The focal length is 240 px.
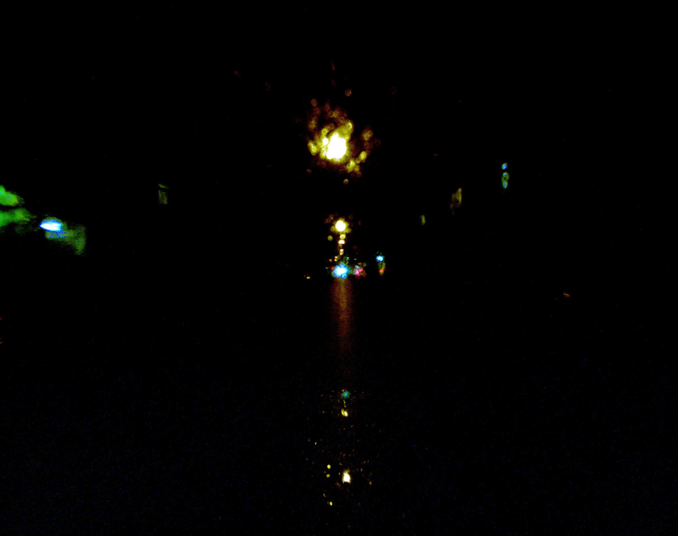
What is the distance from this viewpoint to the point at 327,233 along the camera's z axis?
56.2 m

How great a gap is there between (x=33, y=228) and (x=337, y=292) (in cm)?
1437

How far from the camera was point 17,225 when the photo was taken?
936 centimetres

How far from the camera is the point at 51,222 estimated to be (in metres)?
9.91

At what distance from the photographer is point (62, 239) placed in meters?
12.0

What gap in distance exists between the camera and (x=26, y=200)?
353 inches

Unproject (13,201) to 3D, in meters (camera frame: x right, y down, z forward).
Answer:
(-11.70, -2.48, 8.52)

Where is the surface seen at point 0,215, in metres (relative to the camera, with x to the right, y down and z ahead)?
(-11.86, -1.94, 8.32)

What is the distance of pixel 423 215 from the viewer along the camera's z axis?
2427 cm

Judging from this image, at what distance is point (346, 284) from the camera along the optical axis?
2554 cm

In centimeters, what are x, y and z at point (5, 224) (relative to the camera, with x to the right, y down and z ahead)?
(-1311, -180, 933)

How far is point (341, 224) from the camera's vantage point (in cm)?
3915

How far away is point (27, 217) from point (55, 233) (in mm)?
4135

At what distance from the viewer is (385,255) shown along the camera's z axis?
44.1 m
